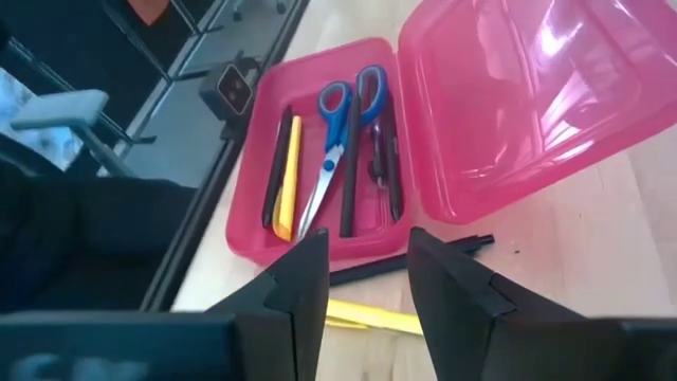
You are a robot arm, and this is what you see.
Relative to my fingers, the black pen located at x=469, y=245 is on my right.
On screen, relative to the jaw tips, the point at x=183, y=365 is lower.
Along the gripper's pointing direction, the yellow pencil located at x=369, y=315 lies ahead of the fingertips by 7.2 centimeters.
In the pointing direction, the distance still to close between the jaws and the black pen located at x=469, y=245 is 9.9 centimeters.
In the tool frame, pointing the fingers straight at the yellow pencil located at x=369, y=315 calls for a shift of 0.9 centimeters right and 8.8 centimeters down.
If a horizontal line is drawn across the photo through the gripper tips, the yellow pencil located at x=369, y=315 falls below it.
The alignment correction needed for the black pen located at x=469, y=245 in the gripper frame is 7.4 centimeters right and 5.5 centimeters down.
